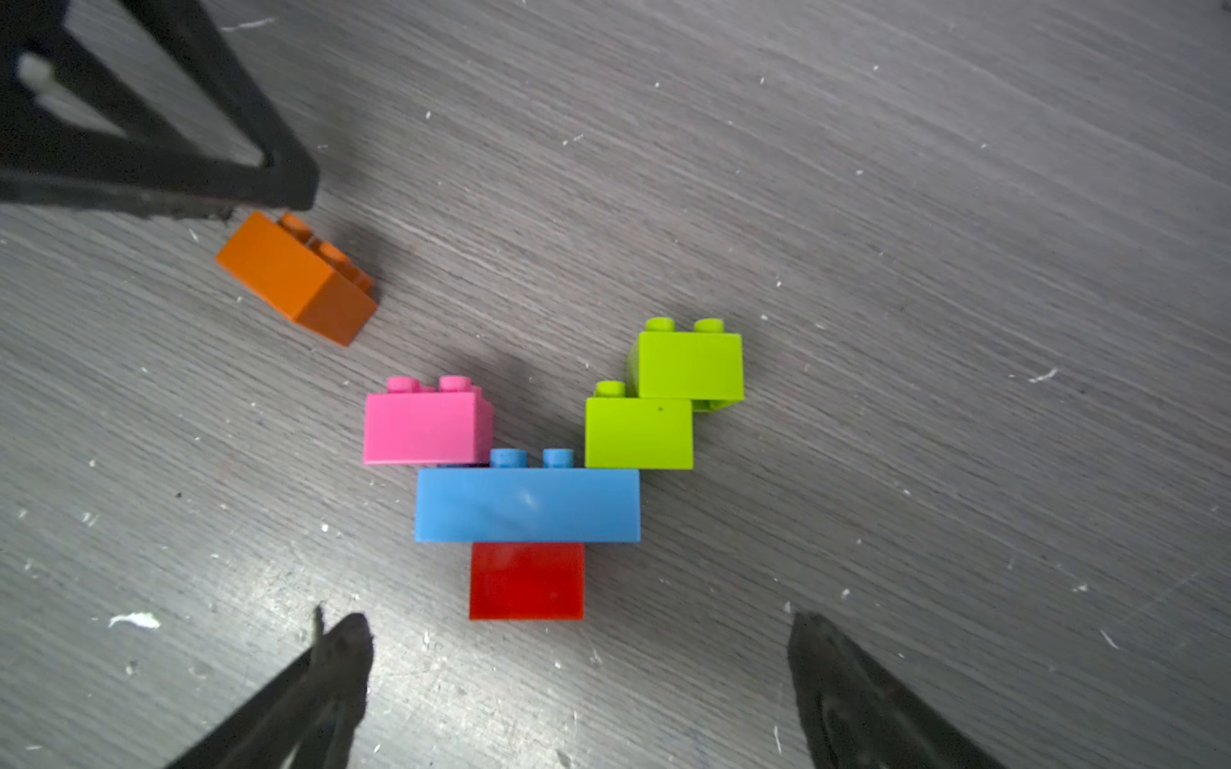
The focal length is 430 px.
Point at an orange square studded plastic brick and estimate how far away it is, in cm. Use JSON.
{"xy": [295, 279], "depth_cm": 12.7}
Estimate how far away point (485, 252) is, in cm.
16.4
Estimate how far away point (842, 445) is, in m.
0.155
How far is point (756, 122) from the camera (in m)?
0.174
